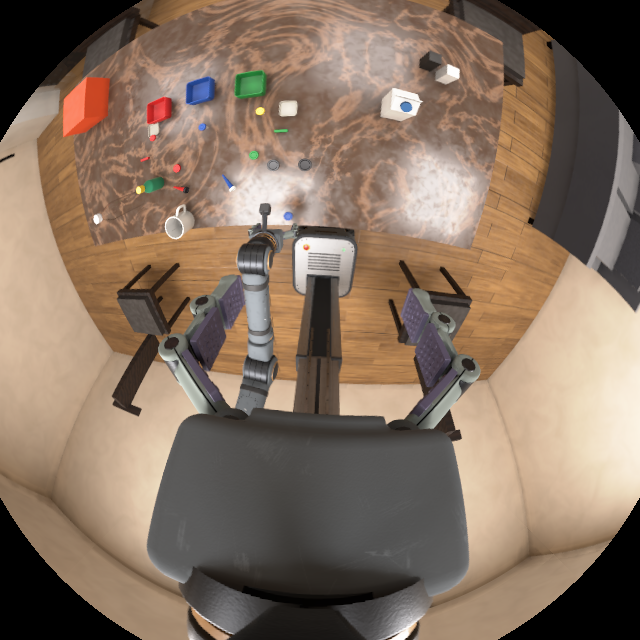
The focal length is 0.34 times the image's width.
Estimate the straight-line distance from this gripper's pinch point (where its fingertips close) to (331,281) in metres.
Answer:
1.298

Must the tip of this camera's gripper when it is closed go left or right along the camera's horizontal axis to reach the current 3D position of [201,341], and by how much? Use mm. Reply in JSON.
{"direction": "left", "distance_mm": 56}

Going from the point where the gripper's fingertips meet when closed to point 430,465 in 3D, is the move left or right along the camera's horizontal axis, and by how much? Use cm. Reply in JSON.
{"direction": "right", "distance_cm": 2.3}

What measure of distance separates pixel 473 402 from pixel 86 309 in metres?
6.093

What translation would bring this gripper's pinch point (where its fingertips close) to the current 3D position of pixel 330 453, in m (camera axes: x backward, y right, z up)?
(0.096, 0.000, -0.047)

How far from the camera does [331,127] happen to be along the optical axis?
50.1 cm

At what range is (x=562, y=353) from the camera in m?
1.395

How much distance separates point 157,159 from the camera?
1.696 ft

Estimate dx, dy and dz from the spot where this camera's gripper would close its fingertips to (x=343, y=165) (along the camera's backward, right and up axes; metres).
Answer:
(-0.448, 0.073, 0.481)

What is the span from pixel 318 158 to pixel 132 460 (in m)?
3.326

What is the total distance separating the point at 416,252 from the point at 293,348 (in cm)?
154.0

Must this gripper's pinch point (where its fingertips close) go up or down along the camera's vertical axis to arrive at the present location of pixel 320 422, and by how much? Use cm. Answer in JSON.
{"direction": "down", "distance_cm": 4.4}

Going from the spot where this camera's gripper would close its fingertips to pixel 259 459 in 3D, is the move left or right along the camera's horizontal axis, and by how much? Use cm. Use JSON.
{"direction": "left", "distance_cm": 1.6}

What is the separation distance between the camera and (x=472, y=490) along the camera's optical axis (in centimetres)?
158.0

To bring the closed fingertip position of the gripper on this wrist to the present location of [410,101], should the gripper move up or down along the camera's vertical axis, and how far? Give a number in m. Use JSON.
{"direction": "up", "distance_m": 0.528}

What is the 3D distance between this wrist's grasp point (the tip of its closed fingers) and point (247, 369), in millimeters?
504

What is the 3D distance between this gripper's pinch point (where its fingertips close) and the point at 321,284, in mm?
1257

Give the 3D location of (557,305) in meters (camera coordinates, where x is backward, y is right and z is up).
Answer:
(-1.512, 2.818, 0.172)

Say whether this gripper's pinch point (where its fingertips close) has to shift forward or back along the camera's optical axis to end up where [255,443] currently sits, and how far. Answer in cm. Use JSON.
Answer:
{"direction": "back", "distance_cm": 9.5}

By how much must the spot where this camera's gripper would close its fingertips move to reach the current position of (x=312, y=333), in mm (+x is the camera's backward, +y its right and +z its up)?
(-905, -38, -81)
